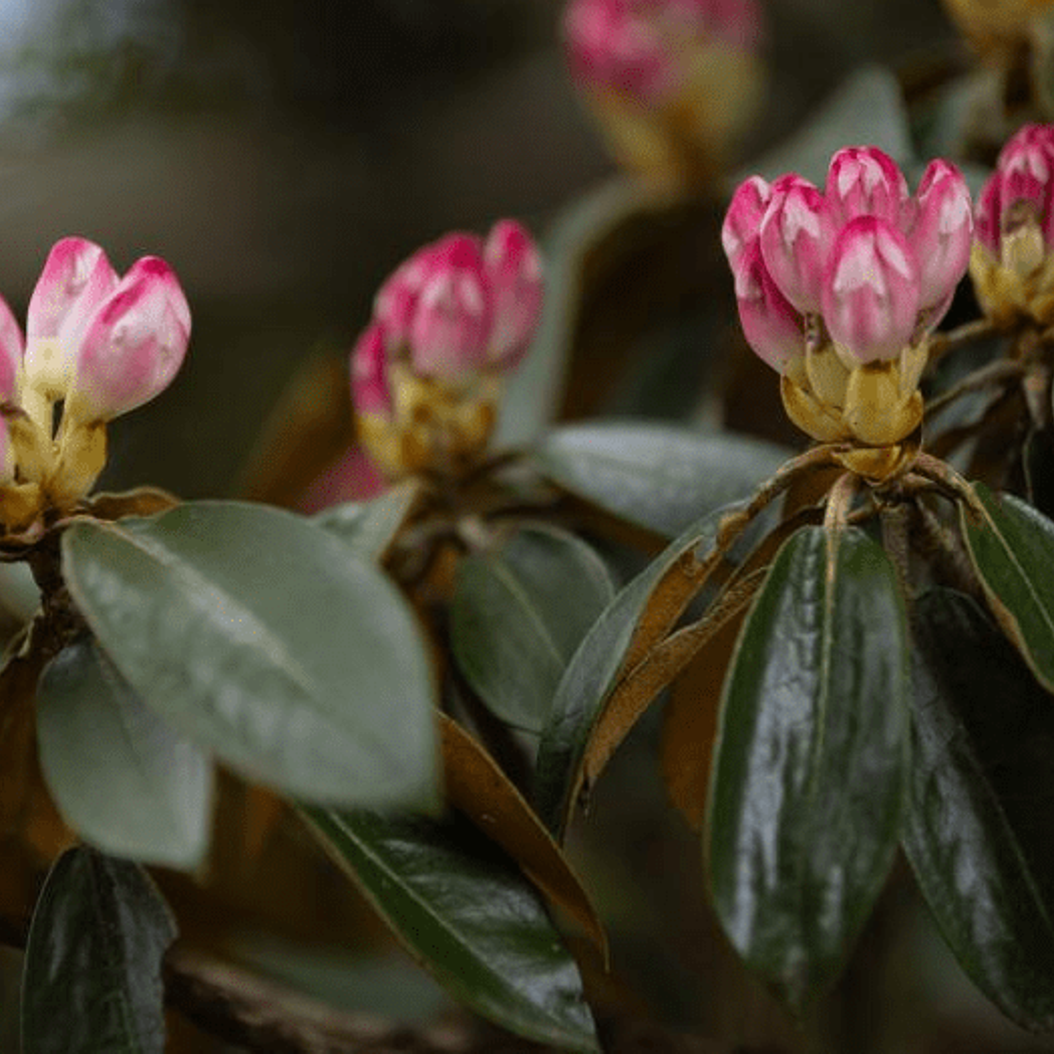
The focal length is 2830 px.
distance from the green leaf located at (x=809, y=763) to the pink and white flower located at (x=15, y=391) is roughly 177 mm
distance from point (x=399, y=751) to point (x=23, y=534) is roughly 127 mm
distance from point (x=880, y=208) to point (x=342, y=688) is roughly 158 mm
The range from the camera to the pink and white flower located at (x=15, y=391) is 575 mm.
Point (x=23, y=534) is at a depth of 573 mm.
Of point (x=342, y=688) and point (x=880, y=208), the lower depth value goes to point (x=342, y=688).
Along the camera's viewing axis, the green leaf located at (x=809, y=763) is 517 mm out.
